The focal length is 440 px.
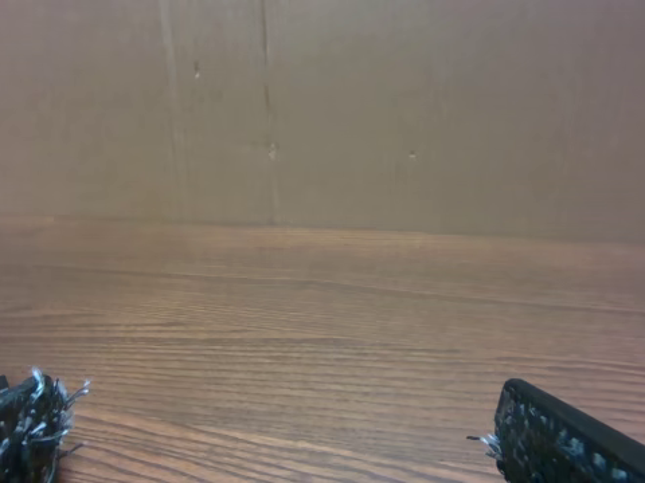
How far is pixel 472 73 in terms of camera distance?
54.2 cm

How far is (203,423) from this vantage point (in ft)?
1.050

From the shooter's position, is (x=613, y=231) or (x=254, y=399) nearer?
(x=254, y=399)

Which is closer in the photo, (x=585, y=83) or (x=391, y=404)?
(x=391, y=404)

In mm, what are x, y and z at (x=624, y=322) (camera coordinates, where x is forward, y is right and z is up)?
(436, 285, -77)

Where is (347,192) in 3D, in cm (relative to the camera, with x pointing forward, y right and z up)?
(62.5, 3.4, 6.9)

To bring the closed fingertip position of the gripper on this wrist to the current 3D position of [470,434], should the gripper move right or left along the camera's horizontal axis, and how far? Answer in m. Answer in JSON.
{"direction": "right", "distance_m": 0.112}

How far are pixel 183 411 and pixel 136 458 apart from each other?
4.8 cm

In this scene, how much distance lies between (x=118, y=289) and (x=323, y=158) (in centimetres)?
31.6

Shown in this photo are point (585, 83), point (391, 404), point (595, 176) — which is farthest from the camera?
point (595, 176)

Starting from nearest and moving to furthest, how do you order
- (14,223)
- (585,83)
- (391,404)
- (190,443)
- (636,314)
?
(190,443) → (391,404) → (636,314) → (585,83) → (14,223)

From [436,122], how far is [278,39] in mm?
228

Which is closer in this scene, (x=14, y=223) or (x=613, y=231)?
(x=613, y=231)

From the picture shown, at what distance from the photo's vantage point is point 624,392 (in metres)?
0.353

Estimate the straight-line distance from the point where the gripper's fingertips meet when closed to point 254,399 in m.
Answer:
0.269

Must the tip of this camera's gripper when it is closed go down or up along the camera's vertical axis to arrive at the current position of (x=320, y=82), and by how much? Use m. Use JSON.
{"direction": "up", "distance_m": 0.242}

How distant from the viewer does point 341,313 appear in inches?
17.70

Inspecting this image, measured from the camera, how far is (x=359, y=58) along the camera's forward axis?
552 millimetres

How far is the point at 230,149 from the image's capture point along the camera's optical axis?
623 mm

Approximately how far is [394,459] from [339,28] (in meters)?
0.478

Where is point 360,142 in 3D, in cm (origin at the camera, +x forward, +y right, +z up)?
(59.4, 5.0, 13.3)

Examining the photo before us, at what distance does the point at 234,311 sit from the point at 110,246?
0.265 meters

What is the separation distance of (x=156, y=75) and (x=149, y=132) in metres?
0.082

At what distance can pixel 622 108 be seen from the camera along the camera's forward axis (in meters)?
0.535

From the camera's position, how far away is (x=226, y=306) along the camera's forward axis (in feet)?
1.509

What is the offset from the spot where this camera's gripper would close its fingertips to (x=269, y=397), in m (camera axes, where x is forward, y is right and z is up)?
(0.250, -0.035, -0.090)

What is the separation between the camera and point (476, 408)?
0.337 metres
